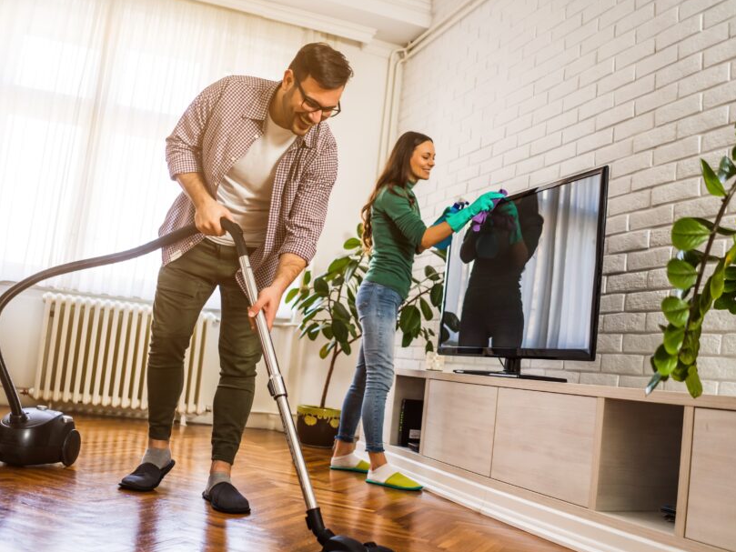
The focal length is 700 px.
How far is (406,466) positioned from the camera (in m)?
3.23

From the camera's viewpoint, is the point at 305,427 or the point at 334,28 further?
the point at 334,28

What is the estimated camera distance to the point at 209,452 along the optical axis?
10.5 feet

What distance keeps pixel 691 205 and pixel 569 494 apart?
42.8 inches

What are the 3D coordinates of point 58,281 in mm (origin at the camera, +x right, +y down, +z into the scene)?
(-1949, 34, 4361)

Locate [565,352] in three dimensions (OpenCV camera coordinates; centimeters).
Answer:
(71, 28, 255)

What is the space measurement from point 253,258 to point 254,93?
511 millimetres

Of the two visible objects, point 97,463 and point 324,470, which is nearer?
point 97,463

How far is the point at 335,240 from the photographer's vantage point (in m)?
4.96

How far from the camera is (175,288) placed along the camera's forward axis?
2.15m

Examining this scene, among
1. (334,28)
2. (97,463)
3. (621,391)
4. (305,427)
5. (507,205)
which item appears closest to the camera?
(621,391)

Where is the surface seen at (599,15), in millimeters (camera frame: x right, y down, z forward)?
(1022, -1152, 3148)

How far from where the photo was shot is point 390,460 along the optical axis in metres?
3.38

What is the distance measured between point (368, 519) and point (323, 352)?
2159 mm

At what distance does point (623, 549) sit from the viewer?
1.99 meters

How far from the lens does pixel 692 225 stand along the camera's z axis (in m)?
0.84

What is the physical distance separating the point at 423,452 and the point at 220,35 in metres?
3.19

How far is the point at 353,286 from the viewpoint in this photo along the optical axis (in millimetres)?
4616

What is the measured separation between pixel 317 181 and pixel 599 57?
5.34 ft

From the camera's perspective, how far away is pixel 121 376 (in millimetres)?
4329

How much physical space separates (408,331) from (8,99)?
2.89 metres

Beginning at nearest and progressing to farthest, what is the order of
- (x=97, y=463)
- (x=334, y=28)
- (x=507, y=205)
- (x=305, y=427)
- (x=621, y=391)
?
(x=621, y=391) → (x=97, y=463) → (x=507, y=205) → (x=305, y=427) → (x=334, y=28)
